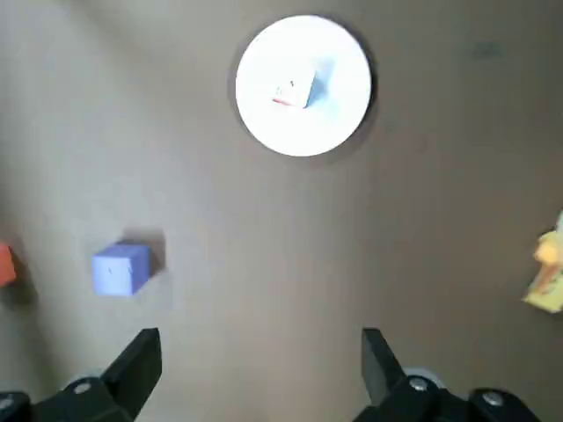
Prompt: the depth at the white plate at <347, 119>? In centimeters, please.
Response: 47.6

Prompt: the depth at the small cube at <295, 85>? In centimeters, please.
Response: 43.7

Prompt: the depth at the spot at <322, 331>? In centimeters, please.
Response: 55.8

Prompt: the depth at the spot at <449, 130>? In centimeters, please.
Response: 48.4

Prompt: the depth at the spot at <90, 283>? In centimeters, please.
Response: 56.2

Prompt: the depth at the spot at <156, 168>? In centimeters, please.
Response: 51.7

